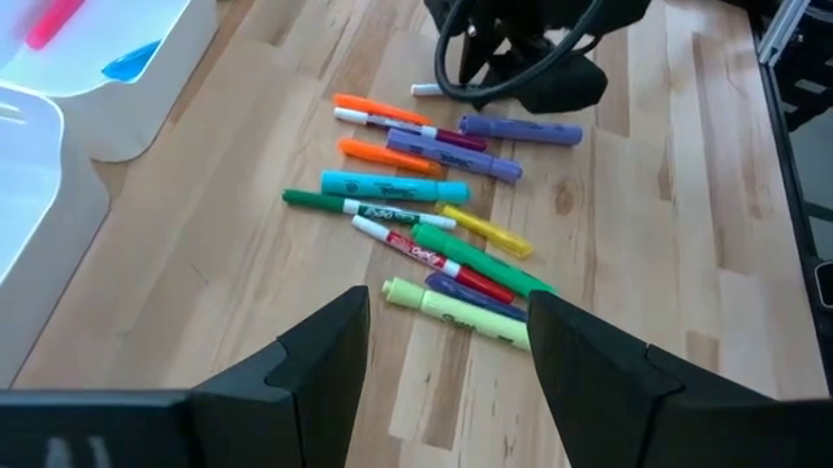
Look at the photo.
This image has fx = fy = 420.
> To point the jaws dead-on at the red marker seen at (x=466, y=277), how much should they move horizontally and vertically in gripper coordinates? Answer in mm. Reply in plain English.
The alignment correction needed for the red marker seen at (x=466, y=277) in the gripper's frame is 25 millimeters to the right and 83 millimeters down.
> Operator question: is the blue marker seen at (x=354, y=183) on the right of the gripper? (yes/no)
No.
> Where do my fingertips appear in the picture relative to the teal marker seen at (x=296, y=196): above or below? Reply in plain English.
In the picture, the fingertips are below the teal marker seen at (x=296, y=196).
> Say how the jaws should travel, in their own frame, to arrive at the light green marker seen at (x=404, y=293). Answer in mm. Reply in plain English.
Using the gripper's own axes, the move from the fingertips to the light green marker seen at (x=404, y=293) is 22 millimeters to the left, 86 millimeters down and 176 millimeters forward.
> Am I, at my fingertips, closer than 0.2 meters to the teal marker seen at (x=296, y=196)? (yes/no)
No.
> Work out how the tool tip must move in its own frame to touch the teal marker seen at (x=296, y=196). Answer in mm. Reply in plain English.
Using the gripper's own axes, the move from the fingertips to the teal marker seen at (x=296, y=196) is 106 millimeters to the left, 26 millimeters down and 220 millimeters forward.
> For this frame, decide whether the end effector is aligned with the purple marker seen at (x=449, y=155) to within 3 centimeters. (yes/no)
Yes.
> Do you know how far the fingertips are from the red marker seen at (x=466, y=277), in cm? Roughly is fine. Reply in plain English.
Measured from the fingertips, the red marker seen at (x=466, y=277) is 22 centimeters away.
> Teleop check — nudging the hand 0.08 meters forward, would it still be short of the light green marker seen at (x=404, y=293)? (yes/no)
Yes.
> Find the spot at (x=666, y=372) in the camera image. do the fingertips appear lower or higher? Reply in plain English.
In the camera image, the fingertips appear higher than the spot at (x=666, y=372).
